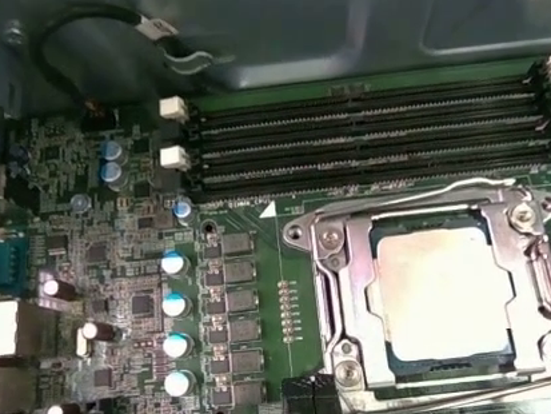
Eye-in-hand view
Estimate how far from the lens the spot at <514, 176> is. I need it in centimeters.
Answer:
19.9 centimeters
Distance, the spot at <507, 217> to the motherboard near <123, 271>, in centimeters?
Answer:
14.1 centimeters
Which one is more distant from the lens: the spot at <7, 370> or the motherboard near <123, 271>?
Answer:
The motherboard near <123, 271>
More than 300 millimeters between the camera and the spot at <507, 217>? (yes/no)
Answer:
No
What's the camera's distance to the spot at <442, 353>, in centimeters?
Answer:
17.5 centimeters
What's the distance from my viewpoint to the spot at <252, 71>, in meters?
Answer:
0.213 meters
